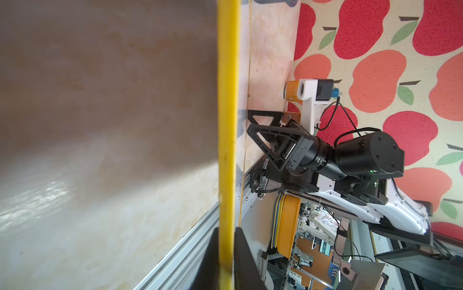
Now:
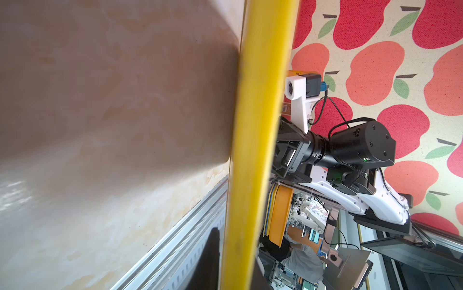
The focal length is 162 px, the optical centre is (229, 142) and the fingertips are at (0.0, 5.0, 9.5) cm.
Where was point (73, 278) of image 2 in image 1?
[91, 288]
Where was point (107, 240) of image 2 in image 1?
[122, 250]
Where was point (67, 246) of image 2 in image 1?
[86, 256]
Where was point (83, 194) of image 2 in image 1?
[101, 206]
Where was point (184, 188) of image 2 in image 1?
[192, 199]
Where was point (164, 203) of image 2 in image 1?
[174, 214]
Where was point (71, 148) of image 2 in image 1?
[93, 163]
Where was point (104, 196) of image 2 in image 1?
[120, 208]
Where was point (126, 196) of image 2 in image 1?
[140, 207]
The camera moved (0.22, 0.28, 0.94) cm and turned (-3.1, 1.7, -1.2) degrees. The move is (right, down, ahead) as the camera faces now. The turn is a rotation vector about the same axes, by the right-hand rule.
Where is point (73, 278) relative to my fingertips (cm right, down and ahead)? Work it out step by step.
In image 1: (91, 288)
Lens distortion: small
With the camera's turn undone = (91, 288) rotated by (3.1, -1.7, 1.2) degrees = (86, 273)
Shift in x = 86 - 73 = 13 px
Pixels from centre = 86 - 229 = -143 px
Depth = (focal length × move right - pixels from centre × move ahead) / shift = (162 × 0.22 - (-143) × 0.94) / 13 = (35.64 - (-134.42)) / 13 = 170.06 / 13 = 13.1 cm
Right of the camera ≈ -12.6 cm
Down from the camera ≈ 10.3 cm
From the fingertips = (right, down, depth) - fingertips = (-12.6, 10.3, 13.1) - (0.0, 5.0, 9.5) = (-12.6, 5.3, 3.6) cm
Would the fingertips close on that exact spot? no
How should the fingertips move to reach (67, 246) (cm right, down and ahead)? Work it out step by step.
In image 1: (86, 256)
Lens distortion: small
With the camera's turn undone = (86, 256) rotated by (3.1, -1.7, 1.2) degrees = (80, 243)
Shift in x = 80 - 67 = 13 px
Pixels from centre = 80 - 229 = -149 px
Depth = (focal length × move right - pixels from centre × move ahead) / shift = (162 × 0.22 - (-149) × 0.94) / 13 = (35.64 - (-140.06)) / 13 = 175.7 / 13 = 13.5 cm
Right of the camera ≈ -13.5 cm
Down from the camera ≈ 8.1 cm
From the fingertips = (right, down, depth) - fingertips = (-13.5, 8.1, 13.5) - (0.0, 5.0, 9.5) = (-13.5, 3.1, 4.0) cm
Would the fingertips close on that exact spot? no
